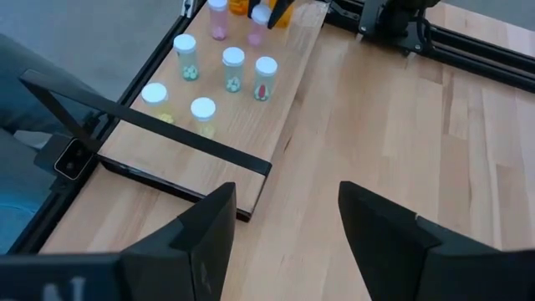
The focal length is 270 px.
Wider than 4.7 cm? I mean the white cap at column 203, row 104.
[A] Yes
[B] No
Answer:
B
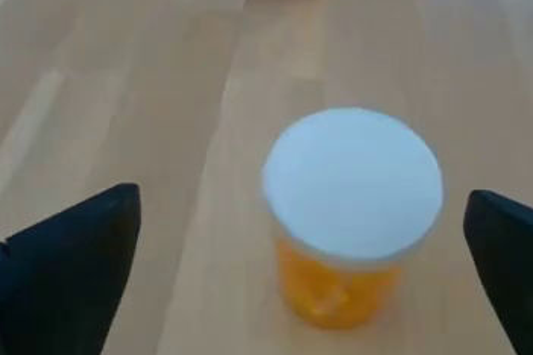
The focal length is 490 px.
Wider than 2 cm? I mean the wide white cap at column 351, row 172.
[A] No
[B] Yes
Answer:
B
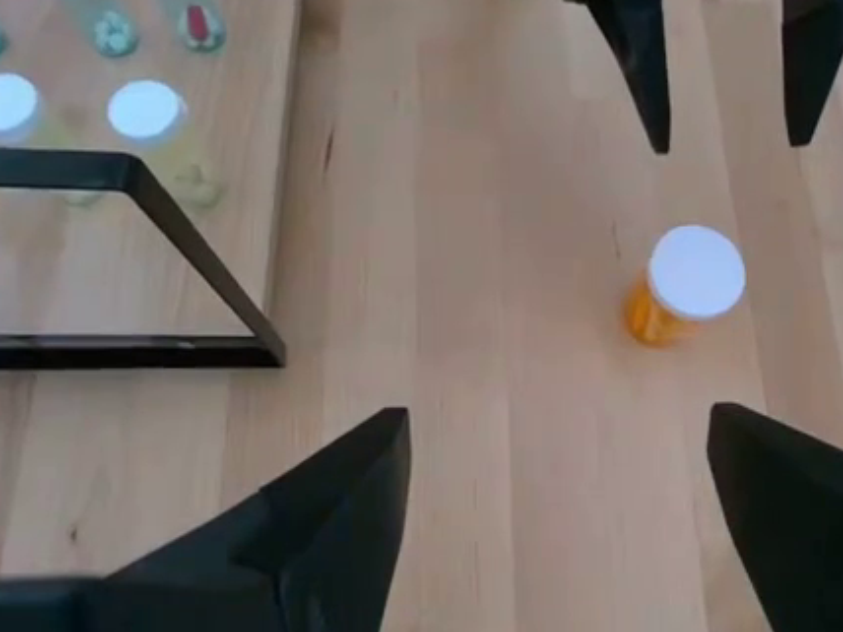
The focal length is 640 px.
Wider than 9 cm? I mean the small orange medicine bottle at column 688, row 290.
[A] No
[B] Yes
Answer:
A
